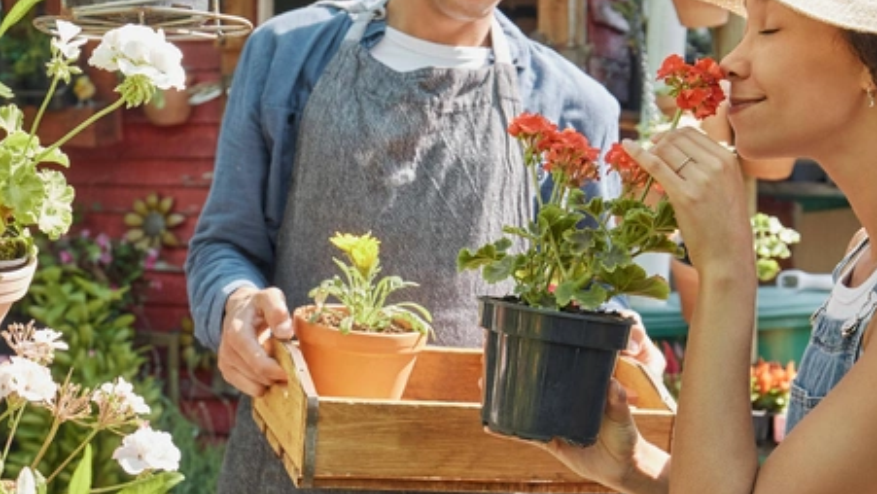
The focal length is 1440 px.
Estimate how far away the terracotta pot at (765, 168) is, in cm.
363.5
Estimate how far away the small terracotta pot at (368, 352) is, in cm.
193.2
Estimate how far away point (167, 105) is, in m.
5.703
